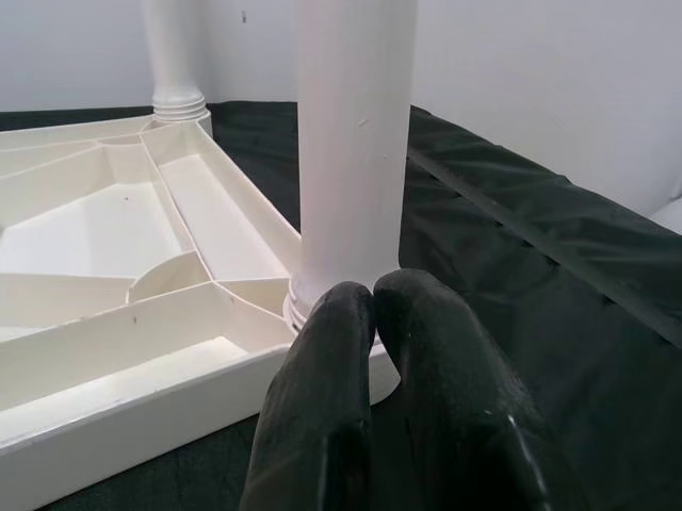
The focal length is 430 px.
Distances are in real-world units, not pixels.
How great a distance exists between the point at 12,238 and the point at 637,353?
34.4 centimetres

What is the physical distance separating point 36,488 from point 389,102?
0.486 ft

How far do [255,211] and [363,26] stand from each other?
0.511ft

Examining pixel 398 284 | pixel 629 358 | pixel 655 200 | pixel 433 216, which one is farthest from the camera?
pixel 655 200

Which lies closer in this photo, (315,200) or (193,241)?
(315,200)

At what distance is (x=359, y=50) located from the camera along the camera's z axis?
114mm

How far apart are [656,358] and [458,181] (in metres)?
0.211

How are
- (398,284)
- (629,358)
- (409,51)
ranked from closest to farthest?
(398,284)
(409,51)
(629,358)

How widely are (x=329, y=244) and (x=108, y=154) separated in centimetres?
25.8

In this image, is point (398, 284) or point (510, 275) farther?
point (510, 275)

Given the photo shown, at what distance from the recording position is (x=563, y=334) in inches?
7.80

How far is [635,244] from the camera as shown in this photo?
0.928 feet

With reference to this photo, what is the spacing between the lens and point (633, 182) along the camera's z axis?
2.731ft

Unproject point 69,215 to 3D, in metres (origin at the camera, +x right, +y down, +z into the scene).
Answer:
(-0.182, -0.023, 0.288)

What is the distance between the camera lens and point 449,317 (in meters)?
0.072

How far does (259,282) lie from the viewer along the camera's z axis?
187 millimetres

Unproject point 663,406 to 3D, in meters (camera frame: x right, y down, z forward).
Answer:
(0.124, 0.060, 0.164)

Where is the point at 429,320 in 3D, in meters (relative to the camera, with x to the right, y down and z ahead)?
(0.015, 0.012, 0.072)

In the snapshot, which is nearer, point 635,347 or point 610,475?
point 610,475

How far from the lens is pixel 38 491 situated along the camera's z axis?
0.402 feet

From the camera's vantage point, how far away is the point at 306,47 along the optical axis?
11.9cm

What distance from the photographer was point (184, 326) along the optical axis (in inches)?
6.98

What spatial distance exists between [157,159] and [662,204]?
3.141 ft
